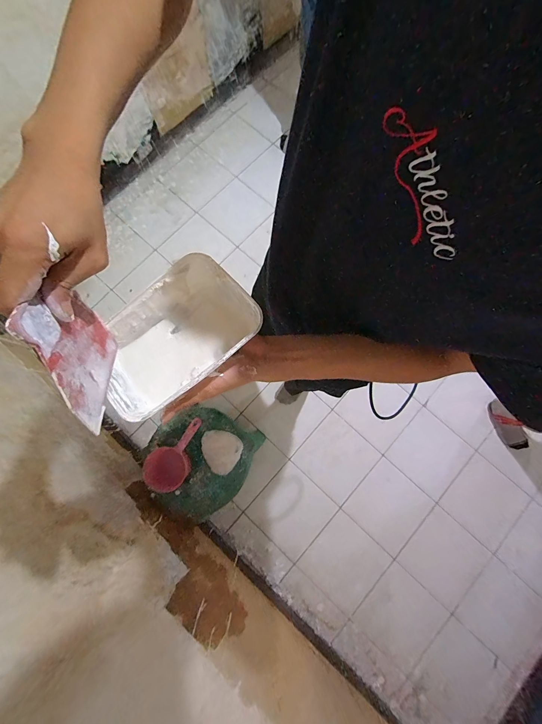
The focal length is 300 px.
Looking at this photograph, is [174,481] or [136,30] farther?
[174,481]

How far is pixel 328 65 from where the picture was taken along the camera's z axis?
274 millimetres

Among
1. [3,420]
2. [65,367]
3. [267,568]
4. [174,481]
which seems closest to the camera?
[65,367]

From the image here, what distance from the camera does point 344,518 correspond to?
1474mm

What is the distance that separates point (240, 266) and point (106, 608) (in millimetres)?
1396

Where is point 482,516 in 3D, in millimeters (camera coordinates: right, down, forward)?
(1016, 743, 1434)

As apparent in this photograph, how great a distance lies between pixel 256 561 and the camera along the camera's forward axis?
1.226 meters

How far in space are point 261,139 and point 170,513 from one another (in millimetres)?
1964

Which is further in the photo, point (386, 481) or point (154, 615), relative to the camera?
point (386, 481)

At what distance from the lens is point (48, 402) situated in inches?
41.73

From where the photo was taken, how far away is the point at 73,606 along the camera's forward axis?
560mm

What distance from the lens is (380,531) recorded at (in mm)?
1393

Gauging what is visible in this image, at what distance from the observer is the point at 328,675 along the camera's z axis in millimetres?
1065

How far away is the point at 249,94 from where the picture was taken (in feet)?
5.880

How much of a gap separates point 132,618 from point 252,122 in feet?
7.463

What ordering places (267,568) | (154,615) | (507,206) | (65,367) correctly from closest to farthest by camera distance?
1. (65,367)
2. (507,206)
3. (154,615)
4. (267,568)

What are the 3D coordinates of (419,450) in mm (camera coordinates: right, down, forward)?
(773, 459, 1548)

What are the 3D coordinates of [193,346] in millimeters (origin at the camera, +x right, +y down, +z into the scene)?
(-90, -18, 345)

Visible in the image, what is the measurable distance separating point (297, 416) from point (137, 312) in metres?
1.147

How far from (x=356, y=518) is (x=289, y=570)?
41.6 cm

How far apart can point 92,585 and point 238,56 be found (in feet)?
7.937

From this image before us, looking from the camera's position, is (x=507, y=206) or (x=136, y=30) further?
(x=507, y=206)

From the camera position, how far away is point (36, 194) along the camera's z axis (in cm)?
20.6
